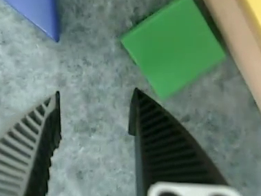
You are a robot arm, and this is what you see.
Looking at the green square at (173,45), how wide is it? About 4.1 cm
